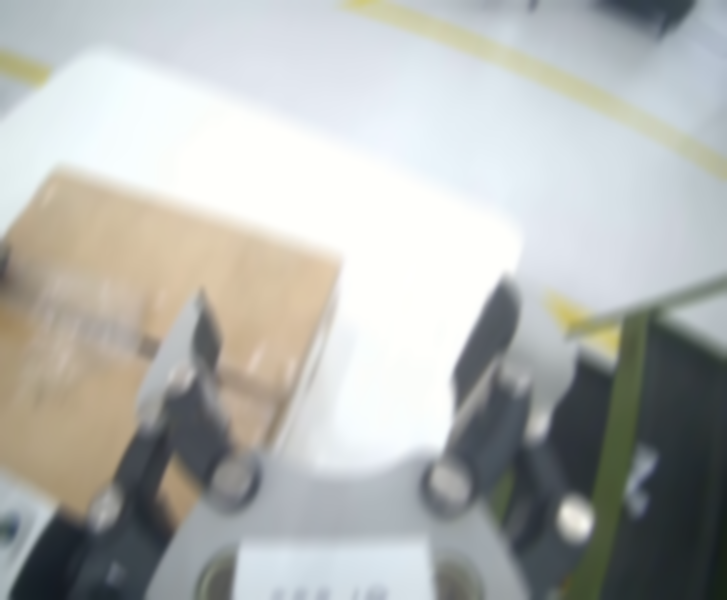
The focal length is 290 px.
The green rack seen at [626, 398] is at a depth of 58 centimetres.
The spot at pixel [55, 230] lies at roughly 23 centimetres from the camera.
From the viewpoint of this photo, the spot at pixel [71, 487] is 17 centimetres away.
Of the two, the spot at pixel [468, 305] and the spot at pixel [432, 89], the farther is the spot at pixel [432, 89].
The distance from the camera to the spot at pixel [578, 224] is 127 centimetres.
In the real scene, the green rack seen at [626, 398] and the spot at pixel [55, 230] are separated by 92 centimetres, point to point.
